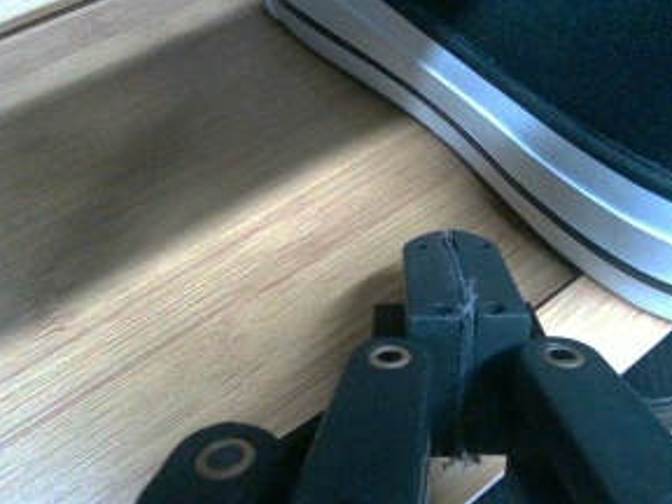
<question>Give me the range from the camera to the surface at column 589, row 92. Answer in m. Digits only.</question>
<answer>0.106</answer>
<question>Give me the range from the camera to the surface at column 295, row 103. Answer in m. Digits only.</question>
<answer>0.154</answer>
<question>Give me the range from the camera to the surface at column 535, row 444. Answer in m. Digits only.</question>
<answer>0.066</answer>
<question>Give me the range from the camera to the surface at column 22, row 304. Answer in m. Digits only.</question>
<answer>0.130</answer>
